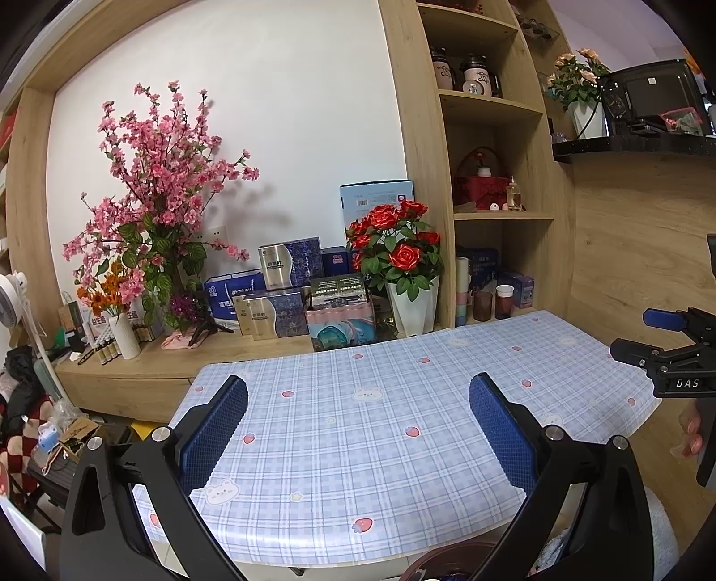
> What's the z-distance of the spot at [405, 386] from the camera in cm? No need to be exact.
60 centimeters
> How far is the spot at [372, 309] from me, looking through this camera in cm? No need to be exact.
80 centimeters
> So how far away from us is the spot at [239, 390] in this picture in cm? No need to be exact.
10 centimeters
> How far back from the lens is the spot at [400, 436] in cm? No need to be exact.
46 centimeters
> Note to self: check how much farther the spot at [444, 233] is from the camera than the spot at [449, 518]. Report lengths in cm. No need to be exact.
49 centimeters
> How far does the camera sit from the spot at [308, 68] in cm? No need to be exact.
84 centimeters
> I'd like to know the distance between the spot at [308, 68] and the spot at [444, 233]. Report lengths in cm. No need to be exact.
89 centimeters
